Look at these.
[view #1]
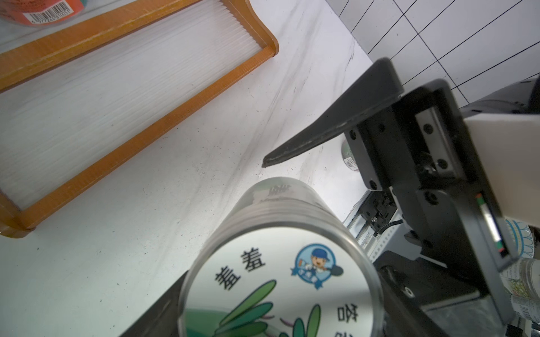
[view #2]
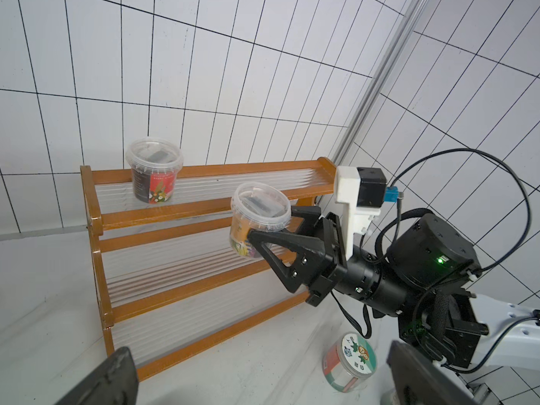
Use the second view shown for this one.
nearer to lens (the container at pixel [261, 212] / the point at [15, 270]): The container at pixel [261, 212]
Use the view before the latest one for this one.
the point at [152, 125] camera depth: 12.2 in
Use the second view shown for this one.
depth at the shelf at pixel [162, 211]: 13.4 in
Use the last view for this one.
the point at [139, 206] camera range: 13.2 in
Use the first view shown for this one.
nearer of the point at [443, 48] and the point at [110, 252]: The point at [110, 252]
